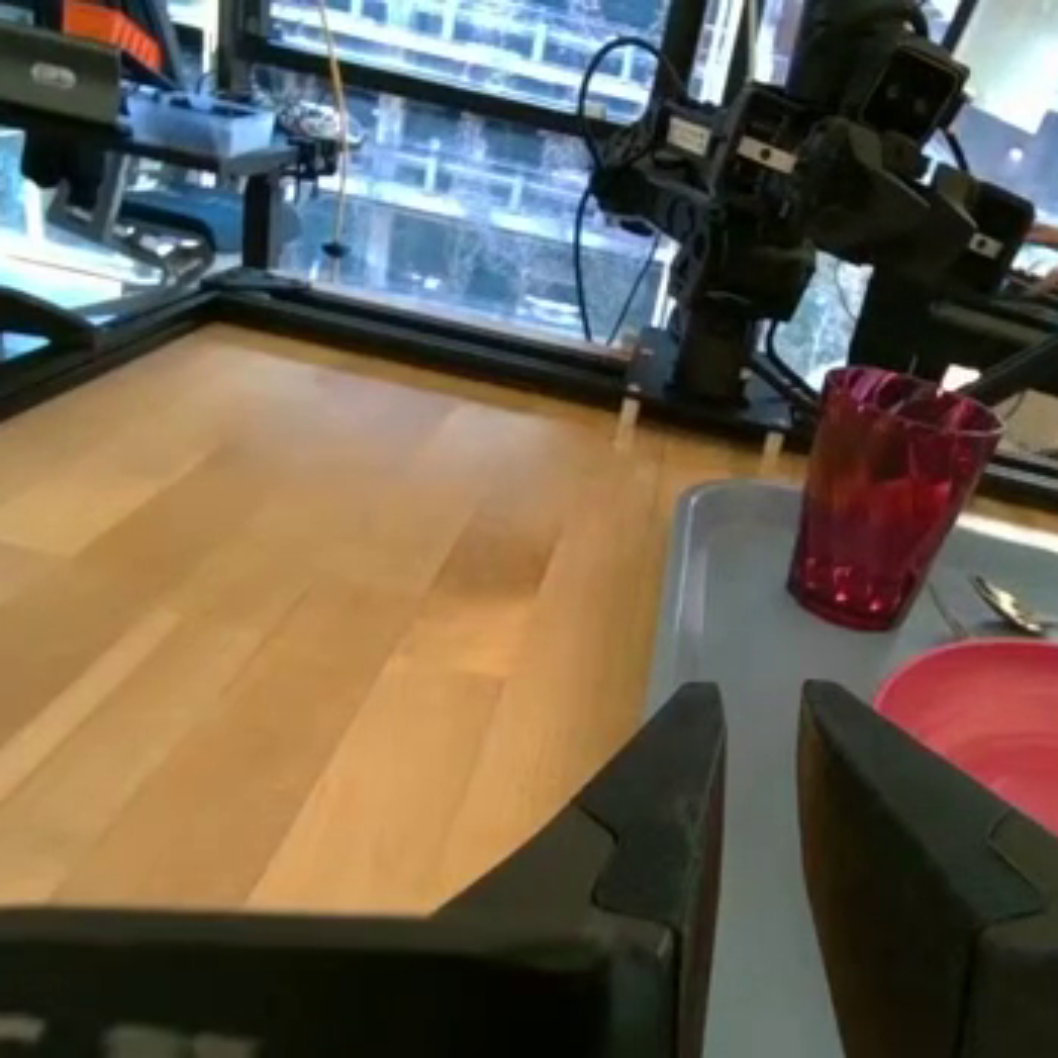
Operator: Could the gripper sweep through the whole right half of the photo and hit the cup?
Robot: yes
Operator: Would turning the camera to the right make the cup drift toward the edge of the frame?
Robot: no
